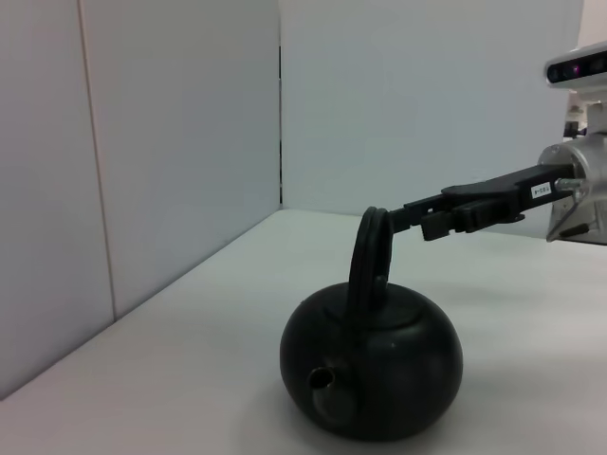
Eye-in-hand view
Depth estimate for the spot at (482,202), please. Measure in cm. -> 45.6 cm
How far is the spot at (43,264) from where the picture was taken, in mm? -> 492 mm
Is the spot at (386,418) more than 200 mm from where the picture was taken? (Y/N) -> Y
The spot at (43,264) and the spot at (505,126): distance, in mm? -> 596 mm
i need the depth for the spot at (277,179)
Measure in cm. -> 92.3 cm
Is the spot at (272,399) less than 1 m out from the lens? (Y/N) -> Y
